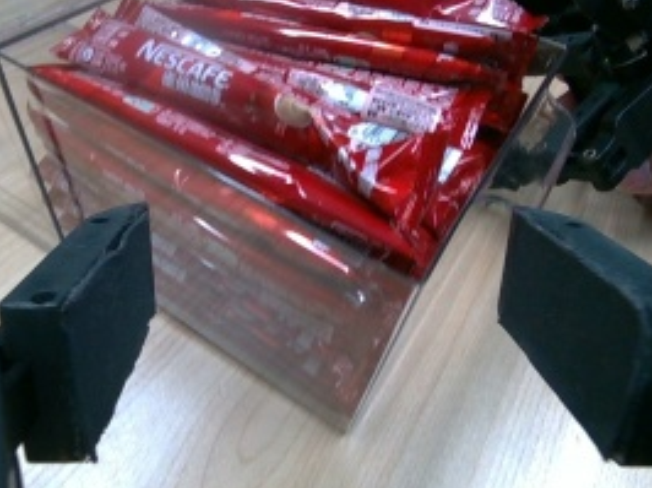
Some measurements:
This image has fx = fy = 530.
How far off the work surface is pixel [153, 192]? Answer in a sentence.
It's 0.072 meters up.

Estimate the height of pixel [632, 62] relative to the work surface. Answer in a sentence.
Its height is 0.082 meters.

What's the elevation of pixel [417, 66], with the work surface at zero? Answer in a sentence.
It's 0.103 meters up.

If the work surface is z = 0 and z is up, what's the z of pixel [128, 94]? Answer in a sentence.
Its height is 0.094 meters.

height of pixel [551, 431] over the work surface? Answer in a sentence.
It's 0.000 meters up.

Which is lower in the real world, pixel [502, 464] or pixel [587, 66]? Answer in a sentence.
It's pixel [502, 464].

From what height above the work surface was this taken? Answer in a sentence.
It's 0.196 meters up.

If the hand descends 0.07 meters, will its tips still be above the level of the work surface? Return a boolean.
True.

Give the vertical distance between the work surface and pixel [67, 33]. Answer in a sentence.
It's 0.102 meters up.

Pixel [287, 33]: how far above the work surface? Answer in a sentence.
Its height is 0.102 meters.

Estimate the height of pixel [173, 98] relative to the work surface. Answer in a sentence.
Its height is 0.096 meters.

